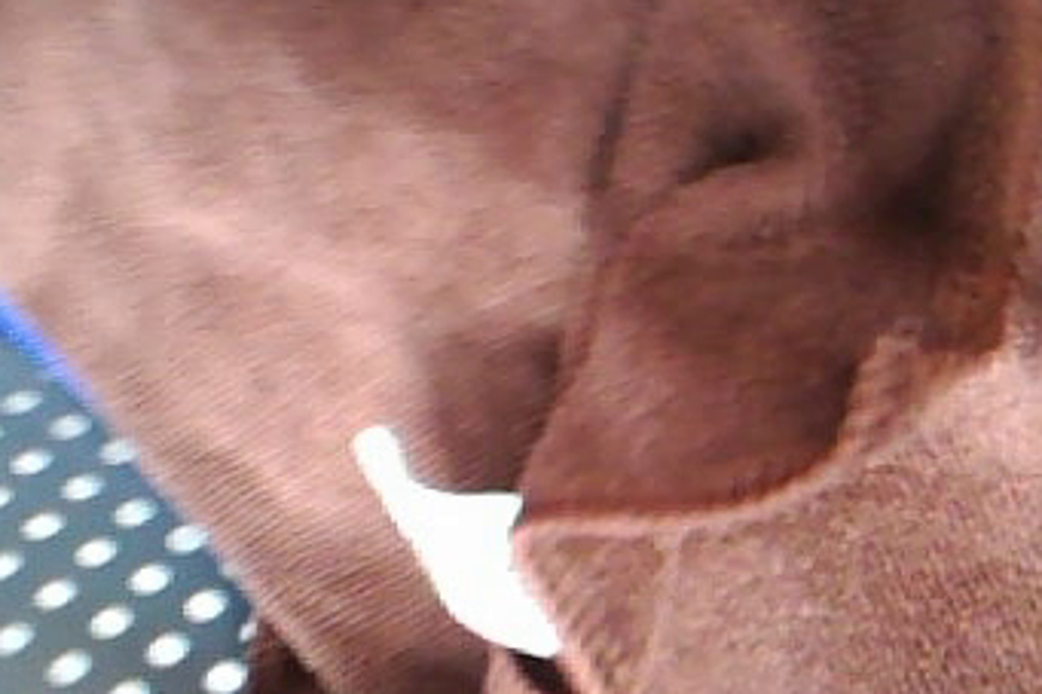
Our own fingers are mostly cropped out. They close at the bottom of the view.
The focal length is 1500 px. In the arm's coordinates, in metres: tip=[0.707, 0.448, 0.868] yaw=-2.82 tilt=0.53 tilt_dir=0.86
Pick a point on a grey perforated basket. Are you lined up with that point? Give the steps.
Grey perforated basket: at (96, 671)
Going straight down, the gripper lands at: (641, 497)
Gap right in the image ≈ -0.088 m
Gap up in the image ≈ -0.084 m
Image right, in the arm's axes = (cos(yaw), sin(yaw)) = (cos(-2.82), sin(-2.82)) = (-0.949, -0.316)
Image up, in the arm's axes = (-sin(yaw), cos(yaw)) = (0.316, -0.949)
Move = gap right × image right + gap up × image up = -0.088 × (-0.949, -0.316) + (-0.084) × (0.316, -0.949) = (0.057, 0.108) m
Goal = tip + move = (0.707, 0.448) + (0.057, 0.108) = (0.764, 0.556) m
Length of the move = √(0.057² + 0.108²) = 0.122 m
Lined up (within 0.02 m)? 0.122 ≥ 0.02, so no
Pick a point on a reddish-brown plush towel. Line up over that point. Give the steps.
Reddish-brown plush towel: at (563, 172)
Going straight down, the gripper lands at: (641, 497)
Gap right in the image ≈ -0.024 m
Gap up in the image ≈ 0.009 m
Image right, in the arm's axes = (cos(yaw), sin(yaw)) = (cos(-2.82), sin(-2.82)) = (-0.949, -0.316)
Image up, in the arm's axes = (-sin(yaw), cos(yaw)) = (0.316, -0.949)
Move = gap right × image right + gap up × image up = -0.024 × (-0.949, -0.316) + 0.009 × (0.316, -0.949) = (0.026, -0.001) m
Goal = tip + move = (0.707, 0.448) + (0.026, -0.001) = (0.733, 0.447) m
Length of the move = √(0.026² + (-0.001)²) = 0.026 m
Lined up already (within 0.02 m)? 0.026 ≥ 0.02, so no
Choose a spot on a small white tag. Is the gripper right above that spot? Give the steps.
Small white tag: at (456, 539)
Going straight down, the gripper lands at: (641, 497)
Gap right in the image ≈ -0.024 m
Gap up in the image ≈ -0.025 m
Image right, in the arm's axes = (cos(yaw), sin(yaw)) = (cos(-2.82), sin(-2.82)) = (-0.949, -0.316)
Image up, in the arm's axes = (-sin(yaw), cos(yaw)) = (0.316, -0.949)
Move = gap right × image right + gap up × image up = -0.024 × (-0.949, -0.316) + (-0.025) × (0.316, -0.949) = (0.015, 0.031) m
Goal = tip + move = (0.707, 0.448) + (0.015, 0.031) = (0.722, 0.479) m
Length of the move = √(0.015² + 0.031²) = 0.034 m
Lined up (within 0.02 m)? 0.034 ≥ 0.02, so no
